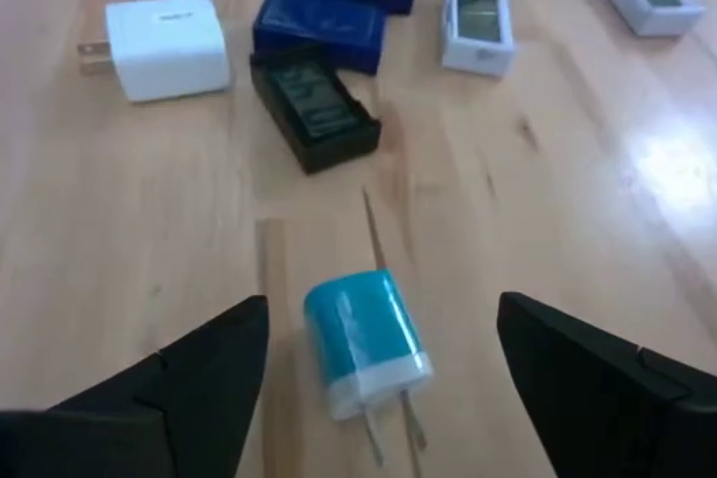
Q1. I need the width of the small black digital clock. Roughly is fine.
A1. Roughly 3 cm

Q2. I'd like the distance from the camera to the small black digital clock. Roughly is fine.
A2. Roughly 18 cm

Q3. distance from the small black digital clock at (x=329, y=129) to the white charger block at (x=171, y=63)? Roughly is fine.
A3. Roughly 7 cm

